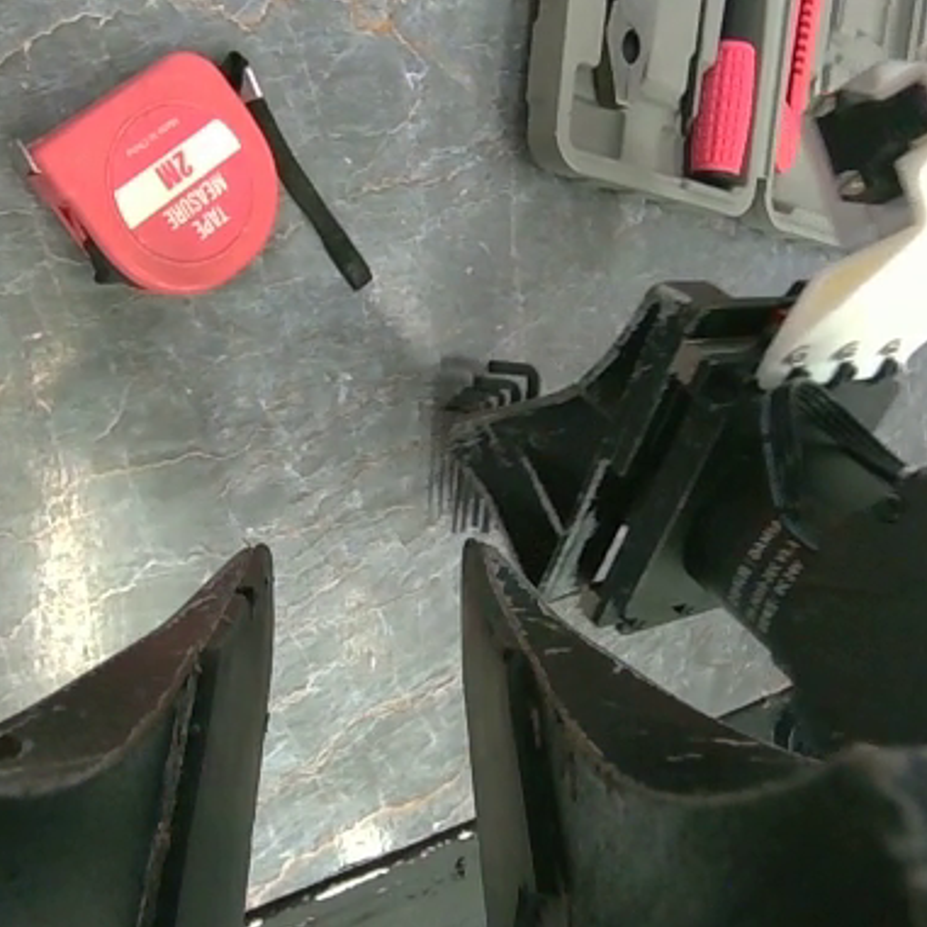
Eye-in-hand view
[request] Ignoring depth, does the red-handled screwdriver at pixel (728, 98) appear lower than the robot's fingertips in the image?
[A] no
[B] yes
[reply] A
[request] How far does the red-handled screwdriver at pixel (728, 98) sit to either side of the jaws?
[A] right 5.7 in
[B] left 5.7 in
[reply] A
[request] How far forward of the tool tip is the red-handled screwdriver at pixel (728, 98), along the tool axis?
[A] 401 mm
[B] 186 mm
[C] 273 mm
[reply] C
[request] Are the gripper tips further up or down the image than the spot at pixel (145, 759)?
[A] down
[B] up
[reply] B
